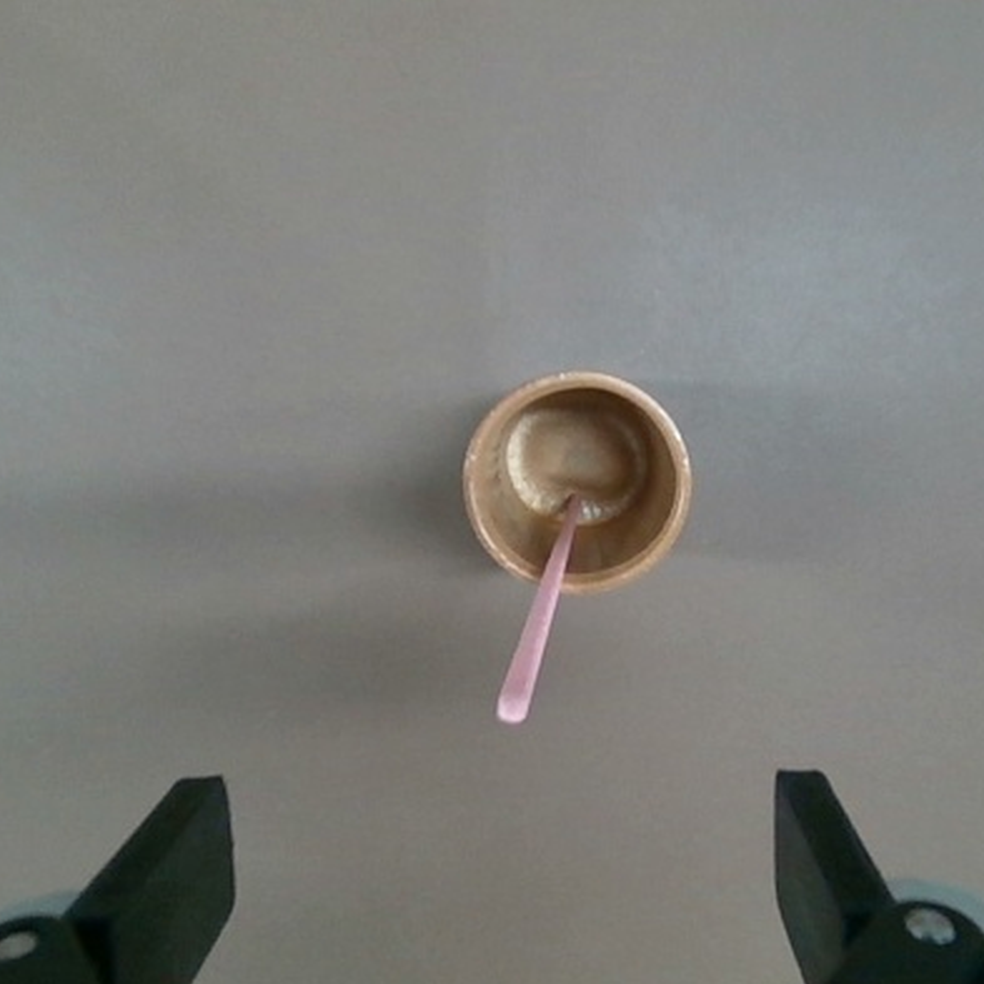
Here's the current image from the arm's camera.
The orange-brown cup sideways from the fingers: how far? A rough figure will do.
-> right by 17 millimetres
Give the depth of the orange-brown cup relative to the camera.
A: 860 millimetres B: 452 millimetres C: 238 millimetres
-> B
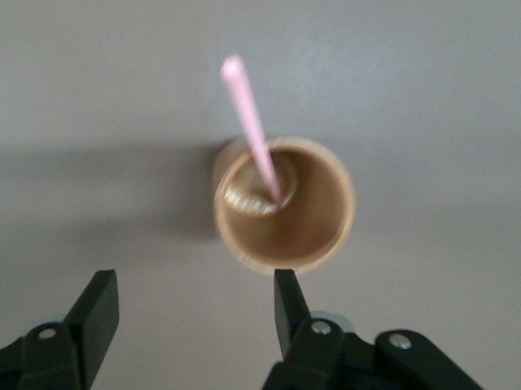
The cup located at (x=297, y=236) sideways from the fingers: how far?
A: left by 64 millimetres B: right by 64 millimetres
-> B
Give the depth of the cup relative to the camera.
A: 286 millimetres B: 163 millimetres
-> A
